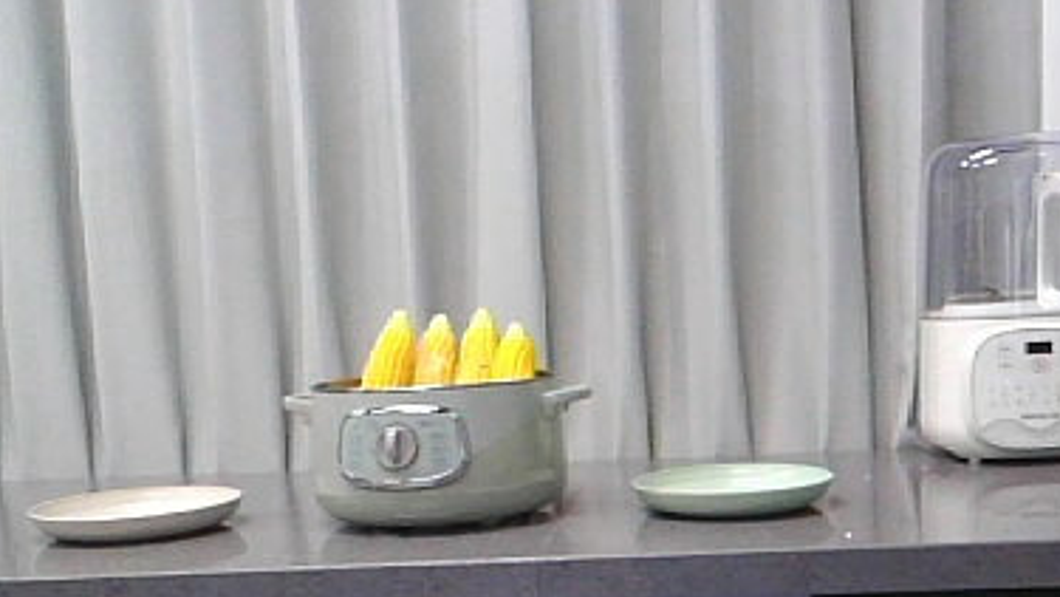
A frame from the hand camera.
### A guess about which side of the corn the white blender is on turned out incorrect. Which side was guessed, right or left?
left

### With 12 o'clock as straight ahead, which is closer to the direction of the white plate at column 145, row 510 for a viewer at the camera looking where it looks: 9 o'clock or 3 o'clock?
9 o'clock

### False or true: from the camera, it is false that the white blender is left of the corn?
true

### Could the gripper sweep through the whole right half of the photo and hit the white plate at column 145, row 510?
no

